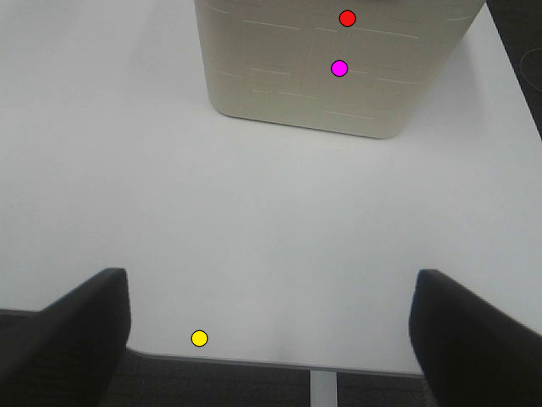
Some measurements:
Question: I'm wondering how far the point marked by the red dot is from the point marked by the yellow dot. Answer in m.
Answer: ~0.275 m.

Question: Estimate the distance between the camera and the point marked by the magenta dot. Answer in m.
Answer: ~0.376 m.

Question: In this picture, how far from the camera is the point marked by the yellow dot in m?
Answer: ~0.337 m.

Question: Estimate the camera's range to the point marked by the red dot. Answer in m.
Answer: ~0.329 m.

